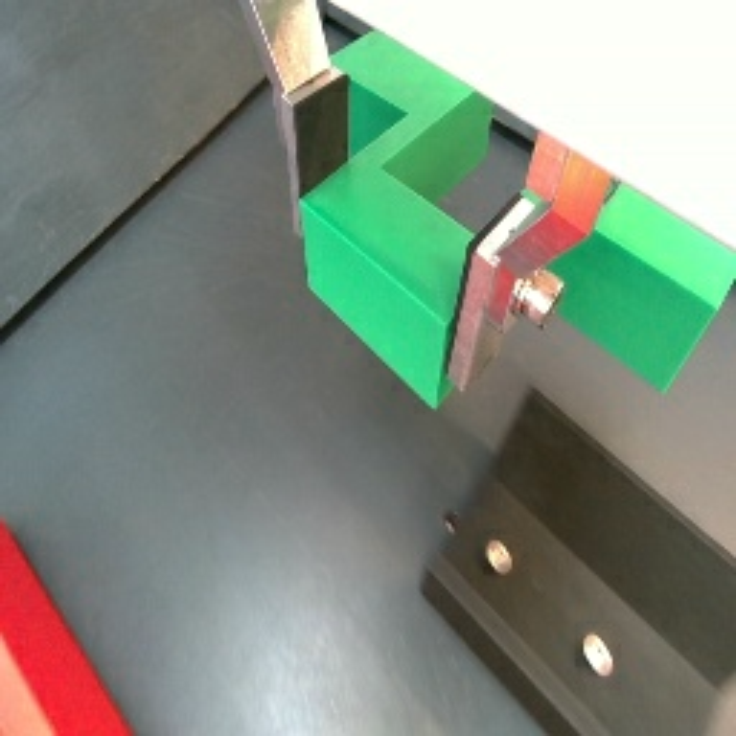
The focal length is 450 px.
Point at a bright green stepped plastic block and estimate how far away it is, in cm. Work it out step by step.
Pixel: (380, 254)
Opposite edges: (302, 204), (464, 228)
Apparent size = √((464 - 302)² + (228 - 204)²) = 164 px
Actual size ≈ 5.5 cm
Depth = focal length · actual size / apparent size = 450 · 5.5 / 164 = 15.1 cm
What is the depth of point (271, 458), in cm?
24.9
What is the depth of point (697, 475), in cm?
23.4
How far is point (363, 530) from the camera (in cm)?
23.2
